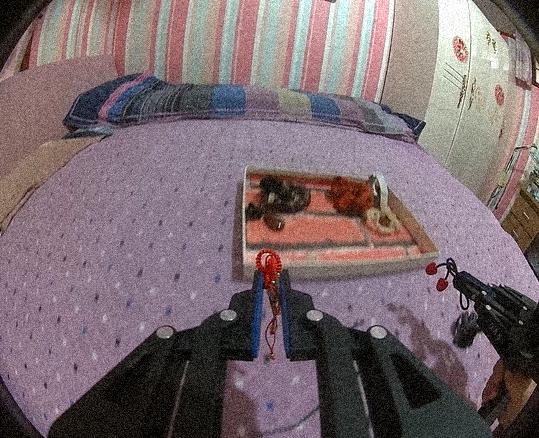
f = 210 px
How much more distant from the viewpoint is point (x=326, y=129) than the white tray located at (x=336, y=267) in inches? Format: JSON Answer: {"answer_in": 26.1}
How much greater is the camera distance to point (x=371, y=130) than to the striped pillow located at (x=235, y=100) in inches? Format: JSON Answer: {"answer_in": 5.8}
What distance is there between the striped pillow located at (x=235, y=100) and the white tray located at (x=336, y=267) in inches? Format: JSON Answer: {"answer_in": 35.9}
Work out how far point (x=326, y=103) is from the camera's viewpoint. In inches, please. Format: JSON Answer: {"answer_in": 37.1}
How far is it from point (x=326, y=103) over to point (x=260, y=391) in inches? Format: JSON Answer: {"answer_in": 45.7}
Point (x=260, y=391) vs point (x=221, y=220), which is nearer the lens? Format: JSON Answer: {"answer": "point (x=260, y=391)"}
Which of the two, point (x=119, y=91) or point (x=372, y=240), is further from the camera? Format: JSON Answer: {"answer": "point (x=119, y=91)"}
